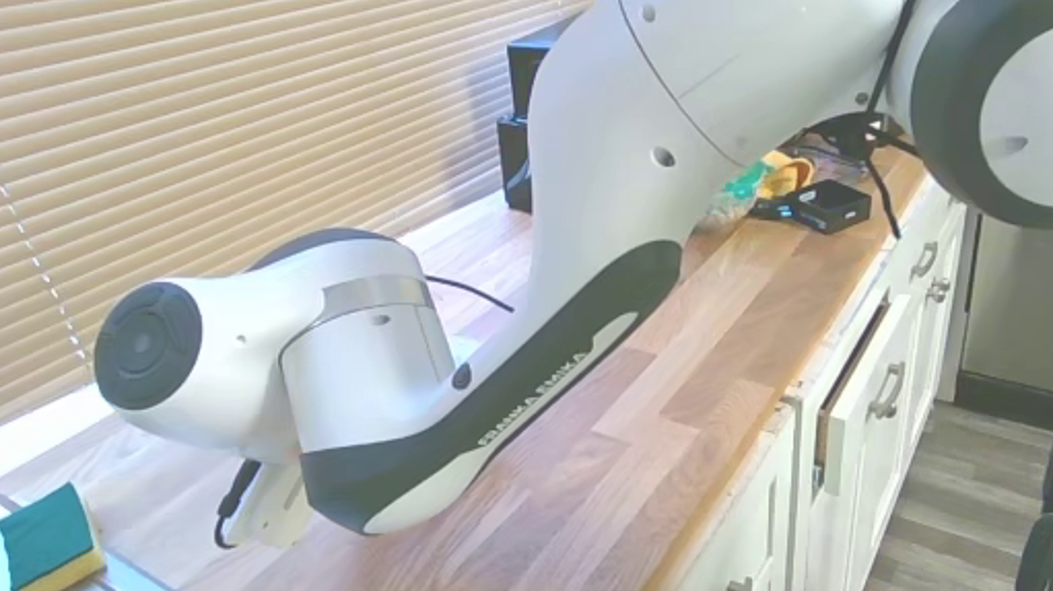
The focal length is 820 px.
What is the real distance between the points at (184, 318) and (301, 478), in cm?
22.5
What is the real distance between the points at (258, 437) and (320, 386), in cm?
8.5
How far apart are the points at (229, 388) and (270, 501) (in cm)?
17.0
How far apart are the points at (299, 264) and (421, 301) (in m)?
0.072
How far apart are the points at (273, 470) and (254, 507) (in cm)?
2.7
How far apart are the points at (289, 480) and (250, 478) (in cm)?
3.2
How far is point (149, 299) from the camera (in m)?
0.438
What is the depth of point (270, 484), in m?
0.573
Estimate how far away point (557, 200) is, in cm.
37.7
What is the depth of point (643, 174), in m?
0.365
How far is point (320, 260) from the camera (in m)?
0.473
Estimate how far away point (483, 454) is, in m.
0.443
